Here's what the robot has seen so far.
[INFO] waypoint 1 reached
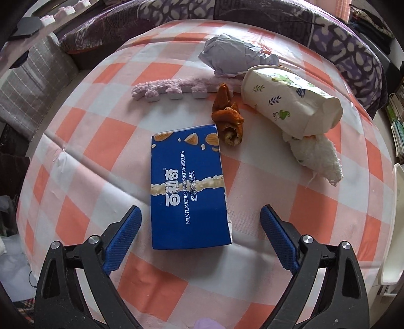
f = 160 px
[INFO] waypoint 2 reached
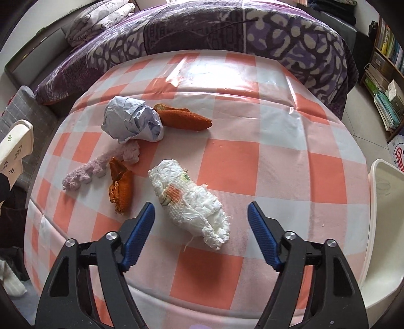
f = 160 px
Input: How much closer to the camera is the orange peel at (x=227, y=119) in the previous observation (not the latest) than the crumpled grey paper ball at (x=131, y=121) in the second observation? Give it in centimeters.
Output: 2
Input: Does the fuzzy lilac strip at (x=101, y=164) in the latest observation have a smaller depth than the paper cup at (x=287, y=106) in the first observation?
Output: No
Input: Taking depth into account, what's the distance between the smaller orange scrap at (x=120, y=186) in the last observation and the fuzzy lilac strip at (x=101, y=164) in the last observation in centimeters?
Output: 6
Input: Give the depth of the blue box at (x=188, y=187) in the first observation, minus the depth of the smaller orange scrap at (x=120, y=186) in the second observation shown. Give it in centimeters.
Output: -4
